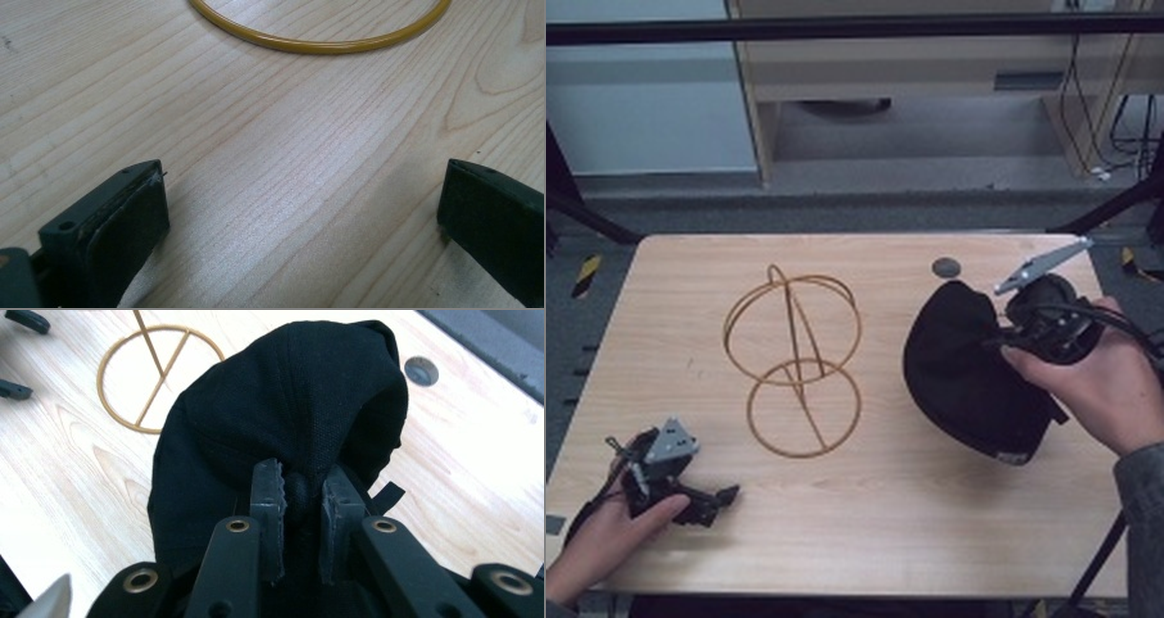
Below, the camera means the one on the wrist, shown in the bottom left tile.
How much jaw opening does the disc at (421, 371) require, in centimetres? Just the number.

4.9

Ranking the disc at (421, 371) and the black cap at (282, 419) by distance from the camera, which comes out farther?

disc

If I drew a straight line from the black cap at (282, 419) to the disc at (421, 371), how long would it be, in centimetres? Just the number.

37.4

